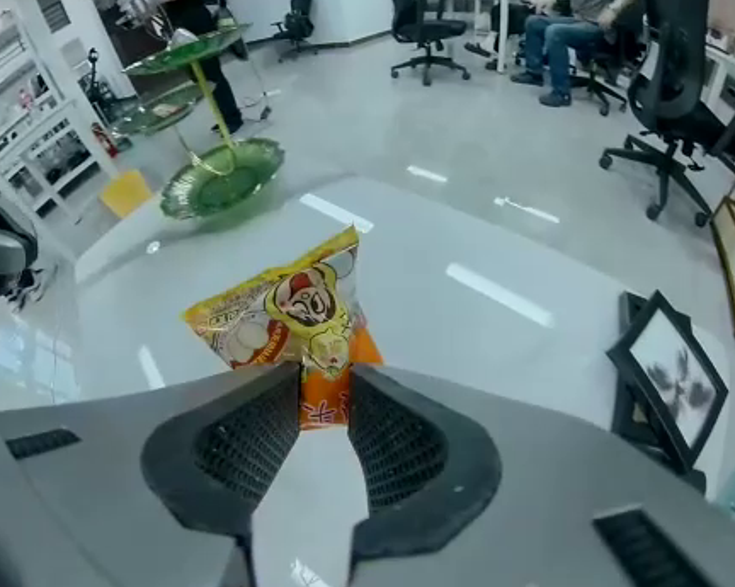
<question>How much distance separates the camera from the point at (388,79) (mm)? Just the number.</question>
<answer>1745</answer>
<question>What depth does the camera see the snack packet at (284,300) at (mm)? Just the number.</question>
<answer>105</answer>
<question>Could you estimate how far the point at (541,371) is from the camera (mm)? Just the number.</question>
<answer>228</answer>
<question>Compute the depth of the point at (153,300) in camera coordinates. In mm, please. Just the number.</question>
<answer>297</answer>
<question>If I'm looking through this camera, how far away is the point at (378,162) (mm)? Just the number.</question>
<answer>1119</answer>
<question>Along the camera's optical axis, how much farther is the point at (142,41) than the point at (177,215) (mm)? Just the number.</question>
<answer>1899</answer>
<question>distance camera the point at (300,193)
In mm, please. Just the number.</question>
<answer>381</answer>
